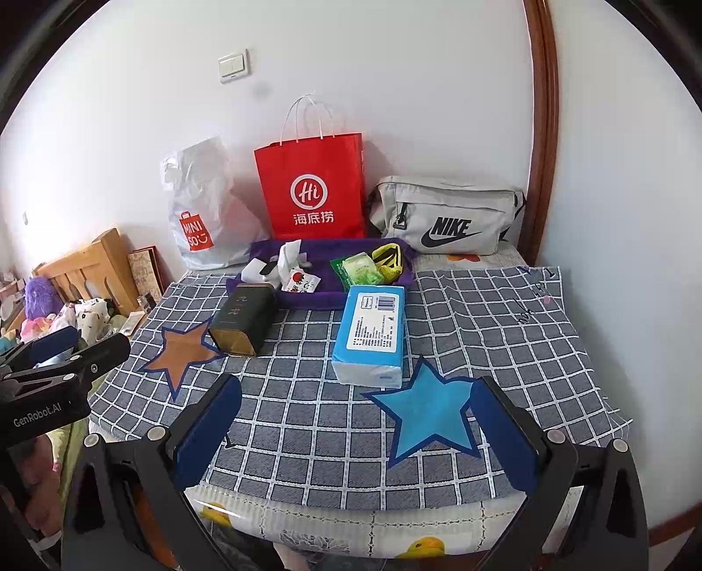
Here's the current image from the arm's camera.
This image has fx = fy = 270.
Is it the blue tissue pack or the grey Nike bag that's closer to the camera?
blue tissue pack
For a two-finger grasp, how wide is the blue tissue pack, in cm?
8.9
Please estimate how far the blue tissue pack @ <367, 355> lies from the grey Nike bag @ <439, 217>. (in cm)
38.2
